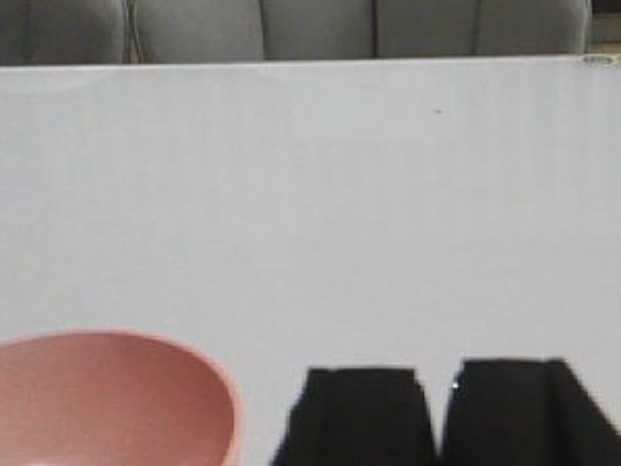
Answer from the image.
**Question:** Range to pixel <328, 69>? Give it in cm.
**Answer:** 84.9 centimetres

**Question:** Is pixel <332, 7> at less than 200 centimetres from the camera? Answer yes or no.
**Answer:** yes

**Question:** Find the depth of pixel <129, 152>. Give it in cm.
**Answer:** 71.3 centimetres

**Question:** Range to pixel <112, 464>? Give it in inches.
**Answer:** 15.5 inches

